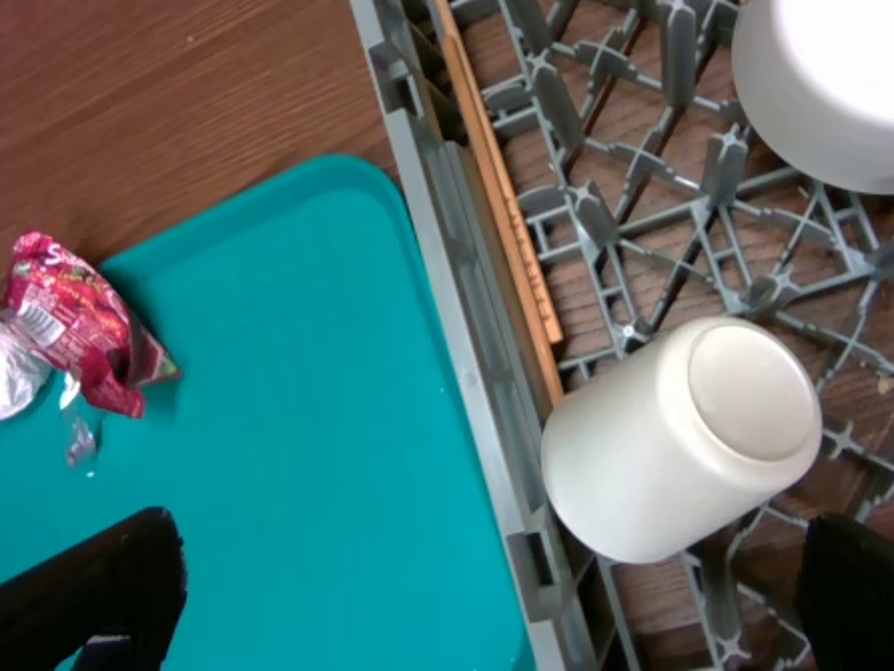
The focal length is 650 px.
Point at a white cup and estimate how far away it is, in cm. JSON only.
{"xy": [684, 433], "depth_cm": 18.9}
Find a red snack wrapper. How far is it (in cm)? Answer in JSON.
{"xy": [69, 317], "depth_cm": 37.8}
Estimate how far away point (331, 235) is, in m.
0.365
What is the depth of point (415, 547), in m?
0.334
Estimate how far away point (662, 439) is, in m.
0.194
